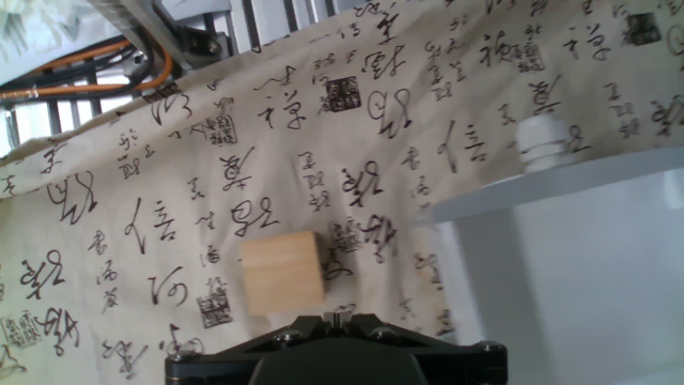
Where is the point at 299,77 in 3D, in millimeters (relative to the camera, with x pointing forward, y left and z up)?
(434, 41, 99)

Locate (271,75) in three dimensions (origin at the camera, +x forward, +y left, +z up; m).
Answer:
(0.409, 0.062, 0.095)

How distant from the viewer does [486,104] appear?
462 mm

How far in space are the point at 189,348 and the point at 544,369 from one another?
0.29m

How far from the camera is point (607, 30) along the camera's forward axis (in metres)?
0.47

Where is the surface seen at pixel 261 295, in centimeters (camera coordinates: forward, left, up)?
(38.5, 6.7, -8.6)

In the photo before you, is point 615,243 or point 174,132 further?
point 174,132

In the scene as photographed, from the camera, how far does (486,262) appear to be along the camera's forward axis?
0.34m

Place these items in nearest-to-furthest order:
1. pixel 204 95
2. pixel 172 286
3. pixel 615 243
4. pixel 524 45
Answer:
pixel 615 243 → pixel 204 95 → pixel 172 286 → pixel 524 45

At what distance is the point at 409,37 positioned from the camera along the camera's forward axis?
440 mm

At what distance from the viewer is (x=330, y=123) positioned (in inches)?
17.94

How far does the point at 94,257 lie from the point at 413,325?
0.29m

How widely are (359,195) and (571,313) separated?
19.6 centimetres

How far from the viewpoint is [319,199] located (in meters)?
0.45

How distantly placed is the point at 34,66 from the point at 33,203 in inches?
4.93

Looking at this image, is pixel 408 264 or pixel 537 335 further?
pixel 408 264

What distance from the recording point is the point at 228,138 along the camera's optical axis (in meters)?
0.45

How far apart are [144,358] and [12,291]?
131 millimetres

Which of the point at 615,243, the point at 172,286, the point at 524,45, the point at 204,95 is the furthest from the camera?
the point at 524,45

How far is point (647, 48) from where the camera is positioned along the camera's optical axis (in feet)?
1.54

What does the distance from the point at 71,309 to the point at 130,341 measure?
0.06m

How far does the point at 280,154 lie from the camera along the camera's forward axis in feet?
1.48
